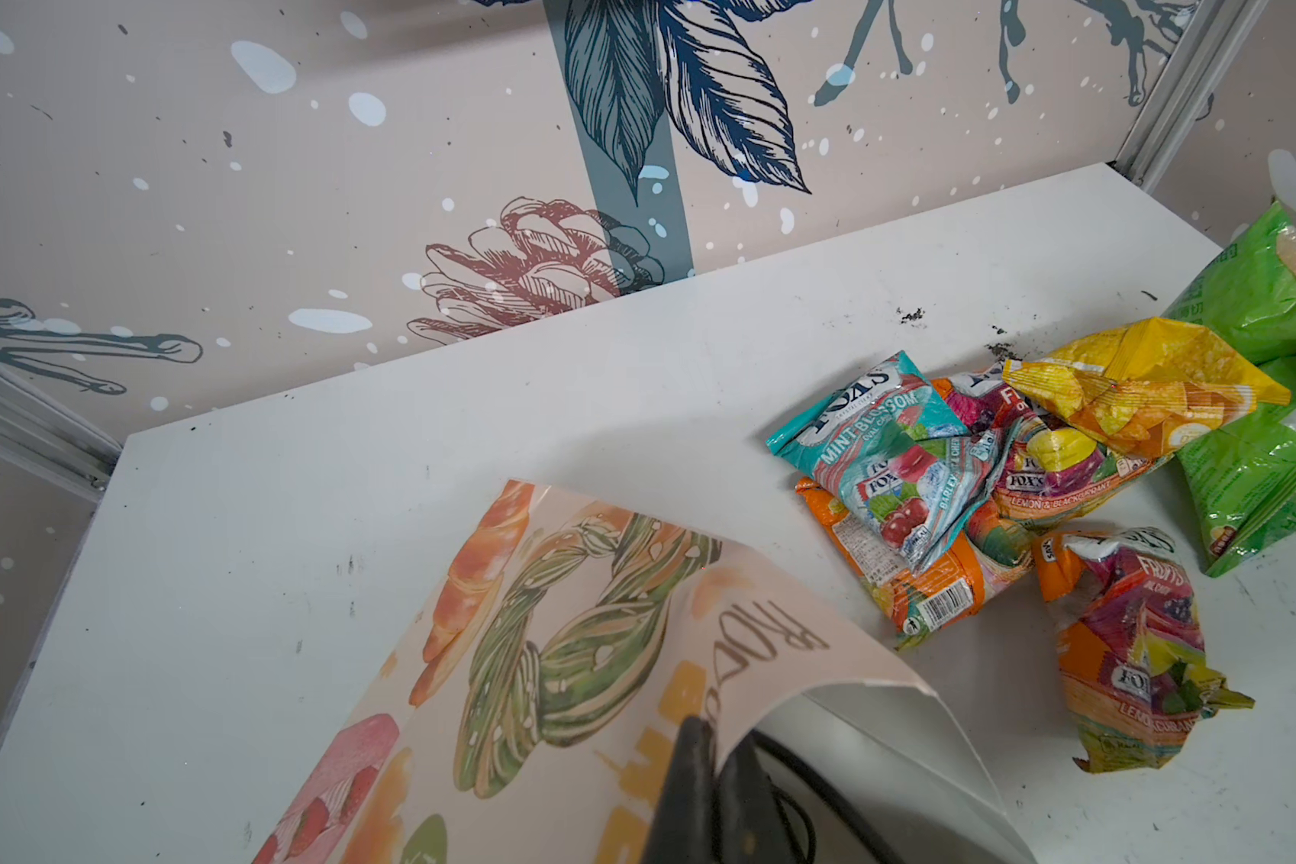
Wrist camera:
With the wrist camera held in place, toward which side should the fruit packet at 1141,688 be moved to centre it horizontally in the image? -> left
Robot gripper fingers open to 30 centimeters: is the teal packet at 881,440 too wide to fit between them? -> no
Is the fruit packet at 1141,688 down or up from the teal packet at 881,440, going by the image? -> down
